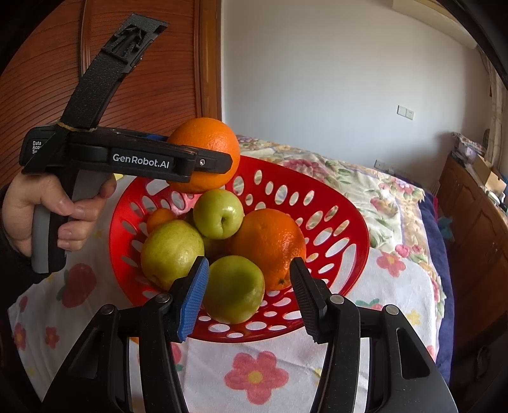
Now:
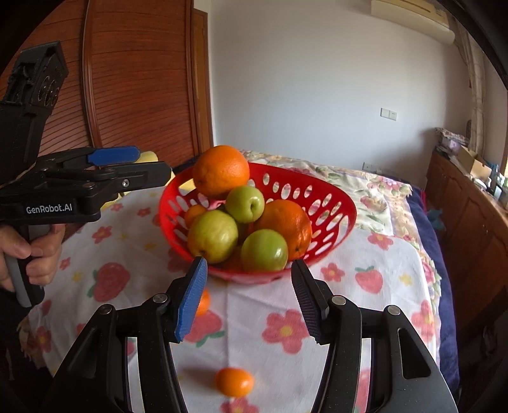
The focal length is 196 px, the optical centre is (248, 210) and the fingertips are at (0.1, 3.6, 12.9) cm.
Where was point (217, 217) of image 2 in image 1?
[176, 234]
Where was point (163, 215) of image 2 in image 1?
[117, 222]
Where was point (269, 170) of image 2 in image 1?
[263, 166]
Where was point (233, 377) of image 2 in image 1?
out of view
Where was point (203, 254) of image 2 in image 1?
[157, 280]
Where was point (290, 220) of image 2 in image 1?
[275, 243]
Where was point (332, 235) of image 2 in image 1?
[332, 267]
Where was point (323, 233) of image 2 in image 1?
[321, 259]
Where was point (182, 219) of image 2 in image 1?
[145, 227]
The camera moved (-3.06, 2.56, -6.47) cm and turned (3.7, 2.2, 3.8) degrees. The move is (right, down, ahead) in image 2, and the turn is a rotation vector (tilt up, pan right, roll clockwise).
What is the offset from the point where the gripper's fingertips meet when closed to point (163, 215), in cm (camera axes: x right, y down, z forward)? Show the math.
Match in image 1: (117, 222)
Lens distortion: too large to triangulate
Depth by eye ≈ 21.5 cm
Right of the camera ≈ -10.0 cm
Down from the camera ≈ 0.7 cm
From the fingertips = (right, down, depth) - fingertips = (-10.0, 0.7, 21.5) - (0.1, 3.6, 12.9) = (-10.1, -2.9, 8.6) cm
Between the fingers? no
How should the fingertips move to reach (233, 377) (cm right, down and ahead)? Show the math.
Match in image 1: out of view, so can't triangulate
Depth by eye ≈ 12.3 cm
Right of the camera ≈ -1.3 cm
Down from the camera ≈ 14.5 cm
From the fingertips = (right, down, depth) - fingertips = (-1.3, 14.5, 12.3) - (0.1, 3.6, 12.9) = (-1.4, 10.9, -0.6) cm
Between the fingers? no
